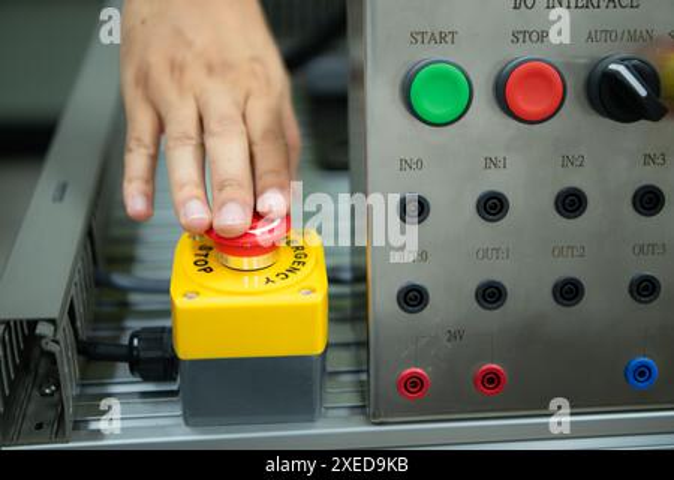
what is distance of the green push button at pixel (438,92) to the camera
577mm.
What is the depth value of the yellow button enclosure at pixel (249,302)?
584mm.
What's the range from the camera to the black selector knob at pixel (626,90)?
568mm.
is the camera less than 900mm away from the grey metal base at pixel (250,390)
Yep.
